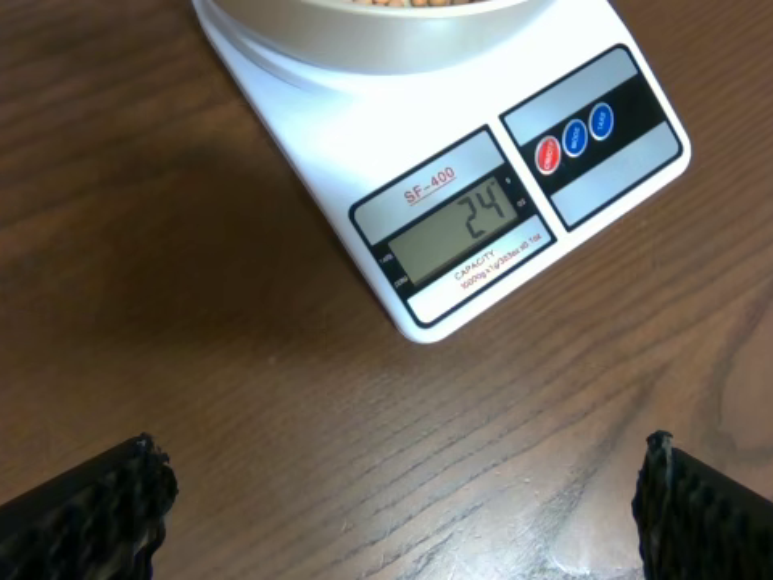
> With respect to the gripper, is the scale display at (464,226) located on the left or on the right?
right
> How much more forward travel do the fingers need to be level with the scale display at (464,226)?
12.6 cm
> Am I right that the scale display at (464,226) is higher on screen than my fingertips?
yes
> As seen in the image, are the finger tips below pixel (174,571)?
no
